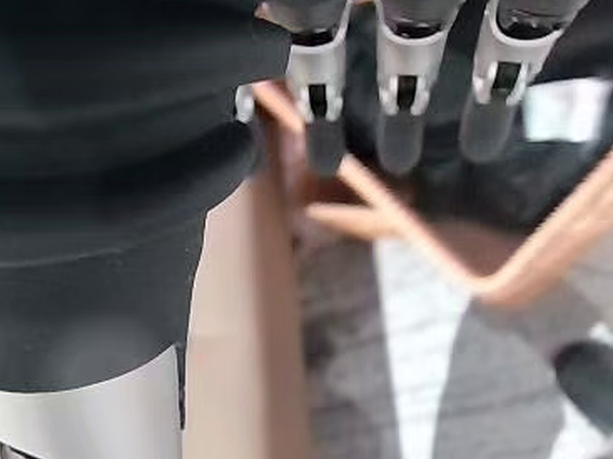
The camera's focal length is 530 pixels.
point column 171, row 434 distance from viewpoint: 7.9 centimetres.
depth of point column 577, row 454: 50.3 centimetres.
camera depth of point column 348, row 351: 65.6 centimetres.
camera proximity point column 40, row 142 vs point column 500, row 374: Point column 40, row 142.
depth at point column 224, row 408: 44.0 centimetres.
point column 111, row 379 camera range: 7.0 centimetres.
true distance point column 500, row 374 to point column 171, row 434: 55.3 centimetres.
